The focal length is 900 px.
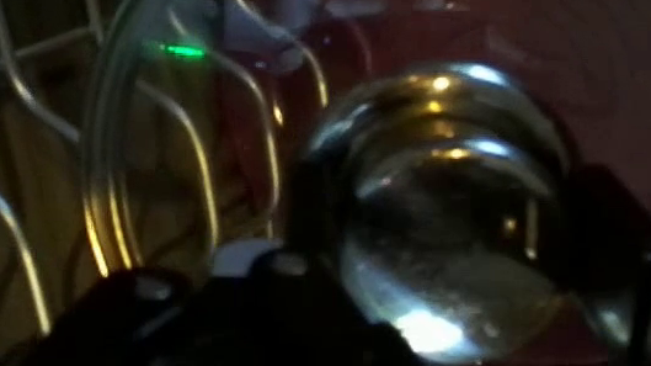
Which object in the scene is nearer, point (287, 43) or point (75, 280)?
point (287, 43)

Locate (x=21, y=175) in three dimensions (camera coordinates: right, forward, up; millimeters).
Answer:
(-86, 252, 2)

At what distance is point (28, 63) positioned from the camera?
24.7 centimetres

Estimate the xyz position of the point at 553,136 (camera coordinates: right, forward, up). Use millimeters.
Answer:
(40, 163, 9)

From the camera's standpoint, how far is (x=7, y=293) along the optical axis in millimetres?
254

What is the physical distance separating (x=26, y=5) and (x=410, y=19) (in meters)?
0.121

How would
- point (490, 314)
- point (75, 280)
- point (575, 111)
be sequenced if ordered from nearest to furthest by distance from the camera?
1. point (490, 314)
2. point (575, 111)
3. point (75, 280)

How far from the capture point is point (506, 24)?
18.2 cm

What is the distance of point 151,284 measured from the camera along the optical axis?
4.64 inches

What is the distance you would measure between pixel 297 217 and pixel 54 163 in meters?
0.141

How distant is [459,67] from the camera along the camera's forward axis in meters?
0.164

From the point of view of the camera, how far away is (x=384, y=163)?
0.155 meters

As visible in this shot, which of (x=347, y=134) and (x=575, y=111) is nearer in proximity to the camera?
(x=347, y=134)

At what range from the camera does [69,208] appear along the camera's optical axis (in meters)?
0.268

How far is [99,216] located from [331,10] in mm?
67

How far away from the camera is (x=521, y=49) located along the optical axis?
0.185 metres

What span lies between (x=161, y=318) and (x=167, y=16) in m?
0.089

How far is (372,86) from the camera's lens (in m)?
0.163

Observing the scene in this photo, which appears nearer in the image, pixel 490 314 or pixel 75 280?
pixel 490 314

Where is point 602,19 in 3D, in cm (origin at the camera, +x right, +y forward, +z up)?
(5.5, 18.0, 3.3)

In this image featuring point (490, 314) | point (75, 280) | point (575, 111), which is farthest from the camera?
point (75, 280)

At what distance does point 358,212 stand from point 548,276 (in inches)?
1.35
